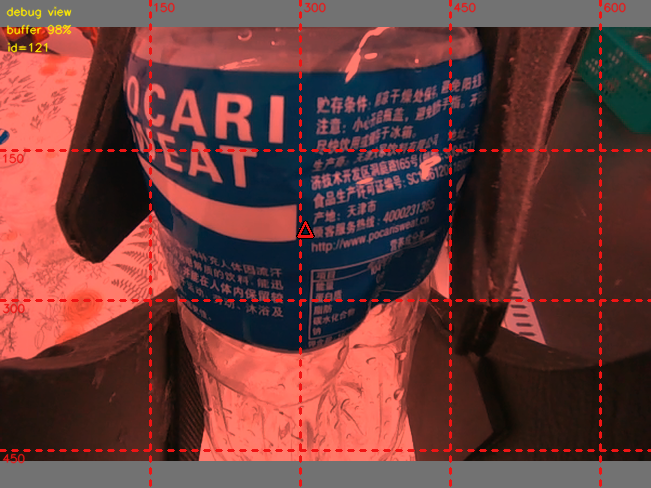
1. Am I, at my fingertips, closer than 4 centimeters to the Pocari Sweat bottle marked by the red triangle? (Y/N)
N.
